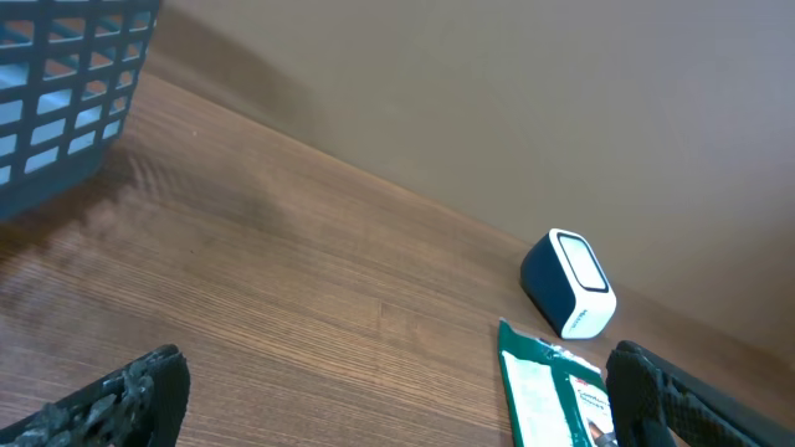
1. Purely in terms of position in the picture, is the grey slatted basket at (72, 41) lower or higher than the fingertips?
higher
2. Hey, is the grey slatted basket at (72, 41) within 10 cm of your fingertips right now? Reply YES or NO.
NO
